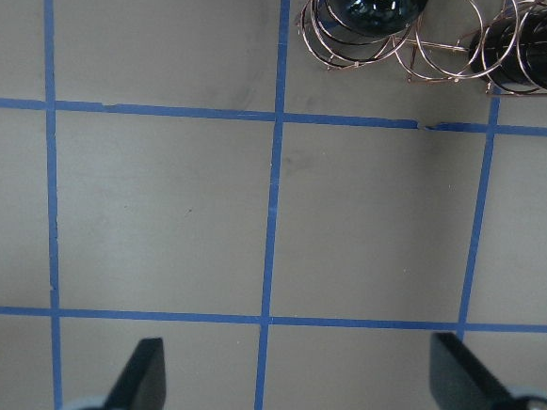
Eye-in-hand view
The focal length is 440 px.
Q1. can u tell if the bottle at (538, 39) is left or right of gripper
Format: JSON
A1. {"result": "right"}

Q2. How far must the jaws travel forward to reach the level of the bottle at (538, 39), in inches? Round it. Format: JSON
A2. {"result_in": 8}

